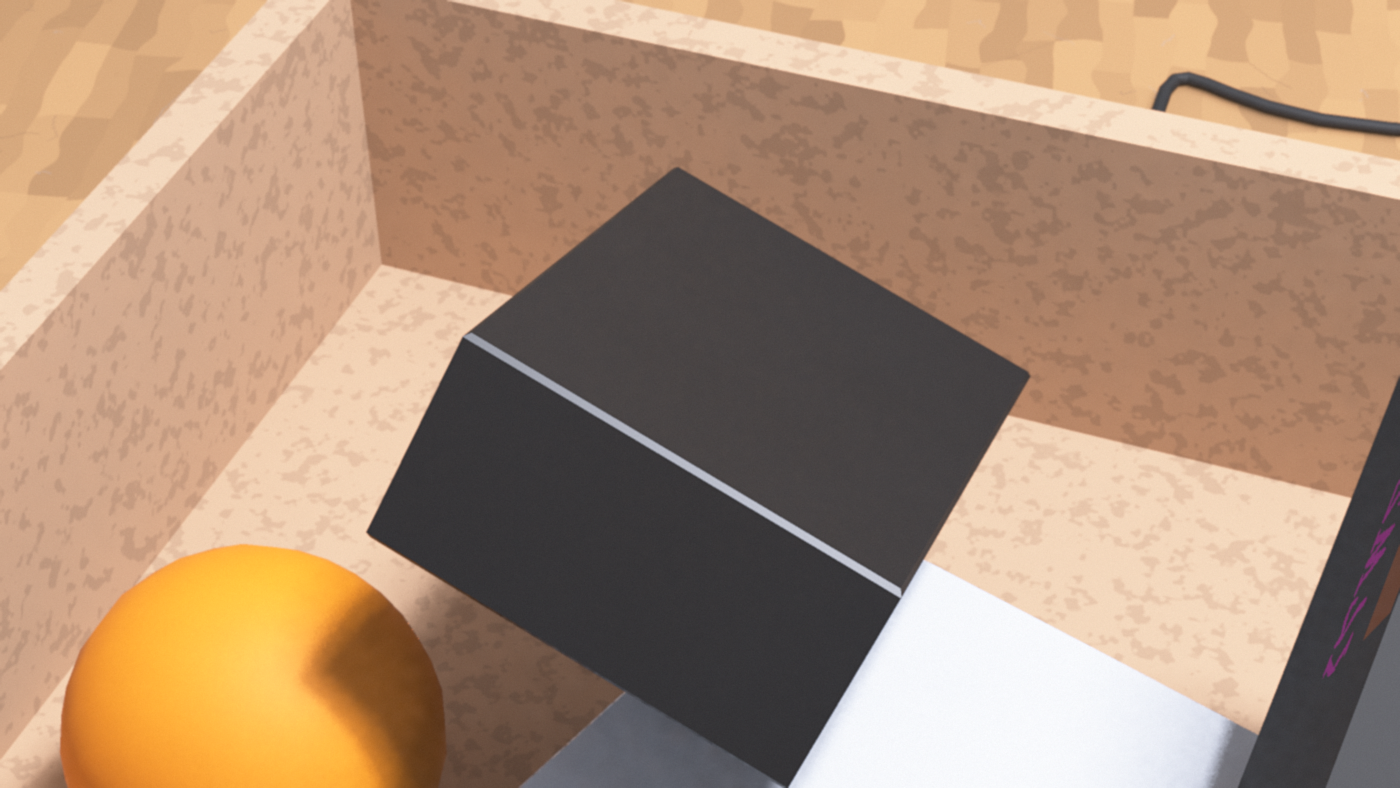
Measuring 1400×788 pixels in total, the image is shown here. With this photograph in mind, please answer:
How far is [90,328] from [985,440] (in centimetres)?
16.1

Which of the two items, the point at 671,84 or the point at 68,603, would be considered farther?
the point at 671,84

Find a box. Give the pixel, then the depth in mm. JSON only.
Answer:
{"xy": [699, 465], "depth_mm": 399}

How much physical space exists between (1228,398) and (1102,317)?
0.029 meters

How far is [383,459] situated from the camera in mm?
565

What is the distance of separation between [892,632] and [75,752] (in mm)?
133

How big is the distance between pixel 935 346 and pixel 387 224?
16.7cm

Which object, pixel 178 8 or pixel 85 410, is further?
pixel 178 8

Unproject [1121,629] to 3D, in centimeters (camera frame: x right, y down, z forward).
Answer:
(7.8, 4.3, 52.6)

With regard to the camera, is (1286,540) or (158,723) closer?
(158,723)

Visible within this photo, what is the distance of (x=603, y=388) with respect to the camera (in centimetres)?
40.6

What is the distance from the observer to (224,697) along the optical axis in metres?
0.439

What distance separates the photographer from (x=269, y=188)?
0.554 meters

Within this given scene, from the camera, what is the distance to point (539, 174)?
0.579 m

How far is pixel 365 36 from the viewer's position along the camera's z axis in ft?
1.880

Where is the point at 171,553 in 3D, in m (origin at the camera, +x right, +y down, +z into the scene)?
(-0.101, 0.031, 0.546)

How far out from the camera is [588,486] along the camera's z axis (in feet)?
1.321

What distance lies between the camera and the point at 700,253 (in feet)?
1.528
